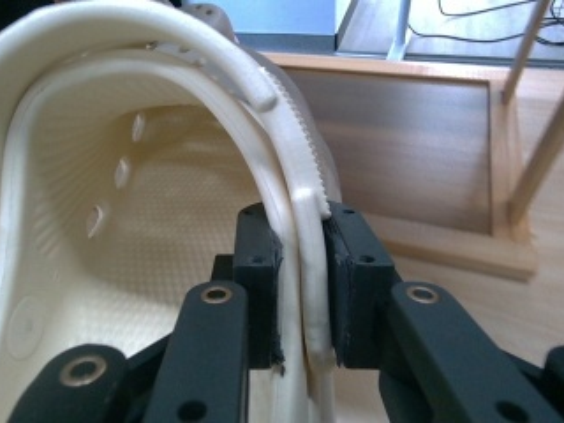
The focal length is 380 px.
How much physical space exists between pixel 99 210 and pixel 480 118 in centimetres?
29.9

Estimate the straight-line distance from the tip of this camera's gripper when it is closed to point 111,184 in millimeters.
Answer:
107

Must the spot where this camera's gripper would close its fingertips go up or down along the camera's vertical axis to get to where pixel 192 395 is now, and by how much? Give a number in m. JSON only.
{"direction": "down", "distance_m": 0.017}

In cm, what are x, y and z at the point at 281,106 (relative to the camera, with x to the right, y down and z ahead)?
(0.0, -2.4, 8.6)

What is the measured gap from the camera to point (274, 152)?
3.57 inches

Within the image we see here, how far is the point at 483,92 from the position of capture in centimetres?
34.8

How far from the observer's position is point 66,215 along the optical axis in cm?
14.4

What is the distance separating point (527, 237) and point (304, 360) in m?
0.206

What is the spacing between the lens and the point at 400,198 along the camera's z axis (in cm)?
26.9

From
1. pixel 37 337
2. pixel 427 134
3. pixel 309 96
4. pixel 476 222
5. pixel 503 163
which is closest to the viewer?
pixel 37 337

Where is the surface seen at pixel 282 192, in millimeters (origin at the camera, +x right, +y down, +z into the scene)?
(0, -4, 90)

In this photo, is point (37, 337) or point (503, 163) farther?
point (503, 163)

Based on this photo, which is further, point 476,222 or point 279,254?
point 476,222

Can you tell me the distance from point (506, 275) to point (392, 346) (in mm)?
189

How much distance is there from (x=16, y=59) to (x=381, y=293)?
0.099 meters

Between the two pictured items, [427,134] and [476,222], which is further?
[427,134]

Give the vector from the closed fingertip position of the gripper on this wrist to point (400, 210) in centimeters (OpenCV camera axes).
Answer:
(7.6, -0.7, 14.9)

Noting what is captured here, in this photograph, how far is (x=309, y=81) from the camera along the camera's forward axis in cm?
38.4

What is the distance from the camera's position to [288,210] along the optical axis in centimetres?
8.9

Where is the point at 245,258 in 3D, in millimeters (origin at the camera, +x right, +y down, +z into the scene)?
(-7, 9, 75)

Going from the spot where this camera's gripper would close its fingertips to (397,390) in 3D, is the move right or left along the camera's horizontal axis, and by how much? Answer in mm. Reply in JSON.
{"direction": "right", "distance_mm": 17}

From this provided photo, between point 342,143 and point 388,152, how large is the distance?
0.037 m

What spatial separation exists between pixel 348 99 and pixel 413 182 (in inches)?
4.70

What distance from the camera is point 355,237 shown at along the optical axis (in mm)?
83

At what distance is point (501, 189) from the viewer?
0.262 meters

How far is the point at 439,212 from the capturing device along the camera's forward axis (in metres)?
0.258

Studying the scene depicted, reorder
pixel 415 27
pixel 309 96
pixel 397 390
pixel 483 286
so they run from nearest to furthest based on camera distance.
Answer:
pixel 397 390 < pixel 483 286 < pixel 309 96 < pixel 415 27
